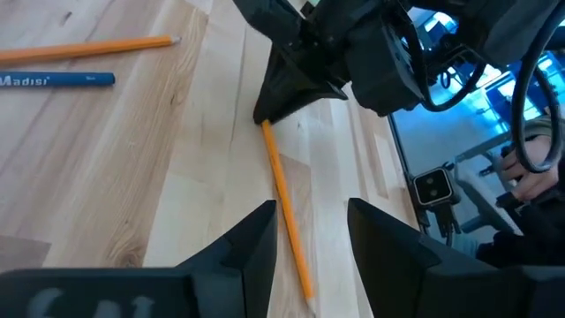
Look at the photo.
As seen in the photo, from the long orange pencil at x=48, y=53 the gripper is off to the right.
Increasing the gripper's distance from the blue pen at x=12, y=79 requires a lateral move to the right.
